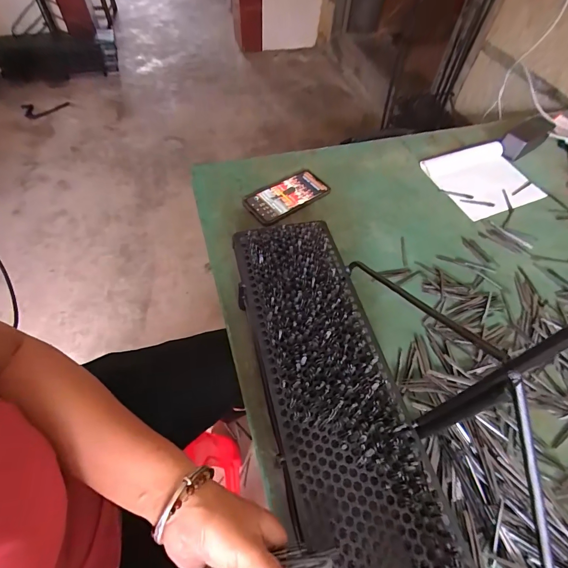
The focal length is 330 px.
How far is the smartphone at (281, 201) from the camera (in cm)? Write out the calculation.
Opposite edges: (251, 214), (318, 178)
Actual size parallel to the image plane ≈ 14.5 cm
Size in pixels = sqrt((318 - 251)^2 + (214 - 178)^2) = 76 px
Depth = focal length * actual size / size in pixels = 330 * 14.5 / 76 = 63.0 cm
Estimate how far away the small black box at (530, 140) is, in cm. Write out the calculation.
Opposite edges: (503, 156), (554, 124)
Actual size parallel to the image plane ≈ 13.6 cm
Size in pixels = sqrt((554 - 503)^2 + (156 - 124)^2) = 60 px
Depth = focal length * actual size / size in pixels = 330 * 13.6 / 60 = 74.8 cm
